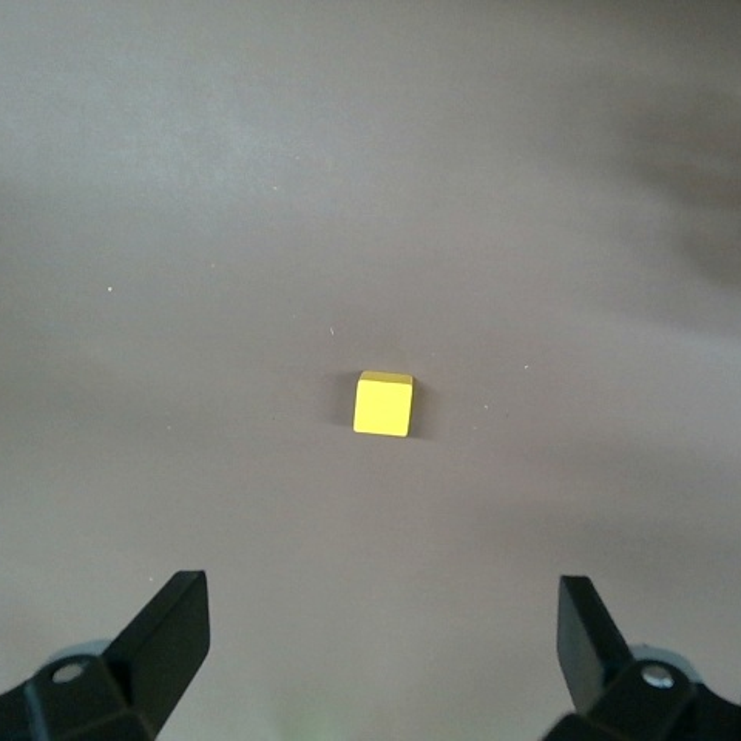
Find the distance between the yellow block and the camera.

0.552 metres.

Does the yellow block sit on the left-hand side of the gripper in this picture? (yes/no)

Yes.

